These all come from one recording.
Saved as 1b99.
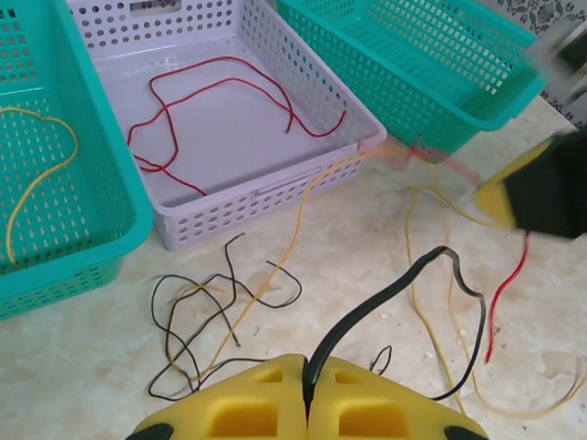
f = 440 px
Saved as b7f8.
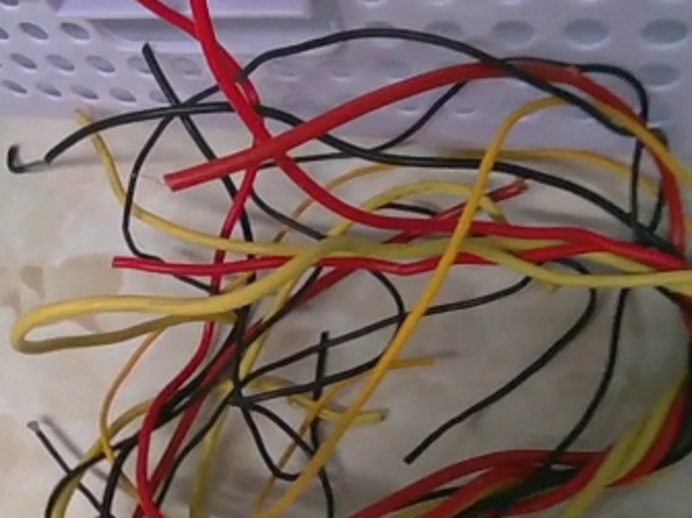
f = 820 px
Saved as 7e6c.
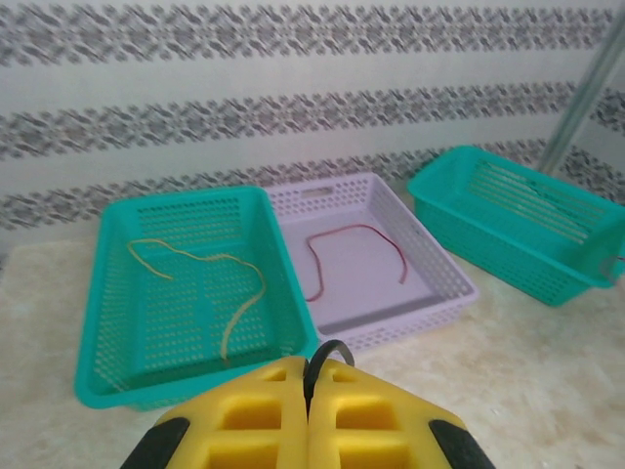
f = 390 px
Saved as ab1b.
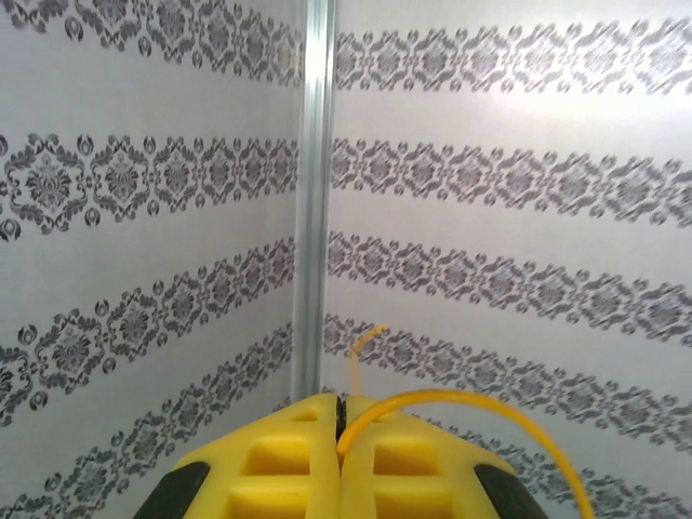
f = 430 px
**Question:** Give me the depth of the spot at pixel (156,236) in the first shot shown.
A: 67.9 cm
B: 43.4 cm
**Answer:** B

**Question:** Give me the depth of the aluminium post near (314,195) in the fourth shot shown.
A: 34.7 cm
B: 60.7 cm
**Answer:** B

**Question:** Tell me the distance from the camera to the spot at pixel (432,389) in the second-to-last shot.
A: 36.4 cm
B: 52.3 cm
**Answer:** B

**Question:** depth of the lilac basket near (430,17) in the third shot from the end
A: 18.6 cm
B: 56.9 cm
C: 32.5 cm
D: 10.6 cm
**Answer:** A

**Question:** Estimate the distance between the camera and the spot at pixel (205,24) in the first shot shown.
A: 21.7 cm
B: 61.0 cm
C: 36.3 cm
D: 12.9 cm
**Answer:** B

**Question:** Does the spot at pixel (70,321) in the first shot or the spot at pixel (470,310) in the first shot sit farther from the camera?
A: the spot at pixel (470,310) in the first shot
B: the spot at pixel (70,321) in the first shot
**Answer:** A

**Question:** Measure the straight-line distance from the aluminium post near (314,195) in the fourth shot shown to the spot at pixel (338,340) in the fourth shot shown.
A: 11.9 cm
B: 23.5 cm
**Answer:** B

